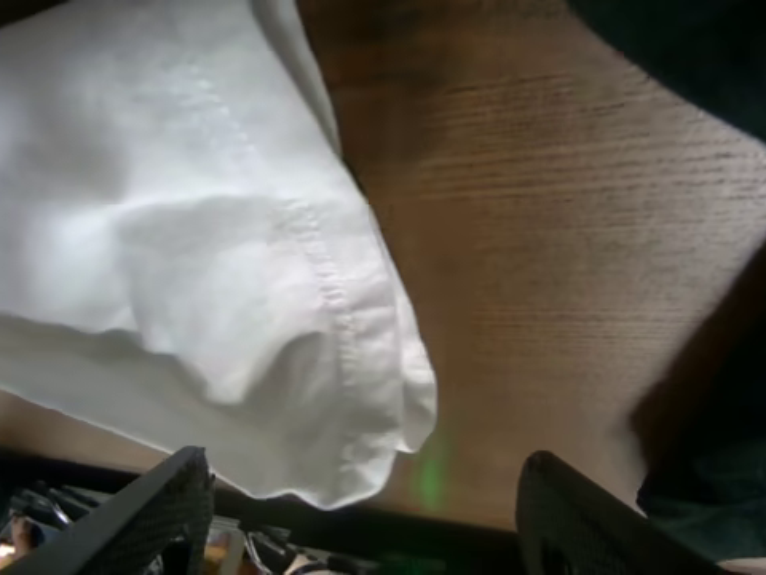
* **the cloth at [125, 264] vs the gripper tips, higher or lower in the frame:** higher
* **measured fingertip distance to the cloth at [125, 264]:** 8.9 cm
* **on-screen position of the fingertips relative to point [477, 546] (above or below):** above
